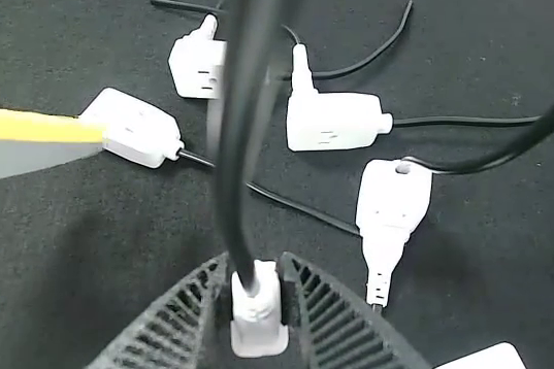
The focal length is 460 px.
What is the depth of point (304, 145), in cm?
25.0
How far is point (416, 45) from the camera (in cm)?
28.0
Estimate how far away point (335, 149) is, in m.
0.253
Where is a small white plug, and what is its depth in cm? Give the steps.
Location: (258, 322)
Opposite edges: (232, 308), (281, 308)
Apparent span = 281 - 232 = 49 px
True span ≈ 1.3 cm
Depth = focal length · true span / apparent span = 460 · 1.3 / 49 = 12.2 cm
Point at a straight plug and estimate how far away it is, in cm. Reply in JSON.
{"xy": [393, 208], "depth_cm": 20.7}
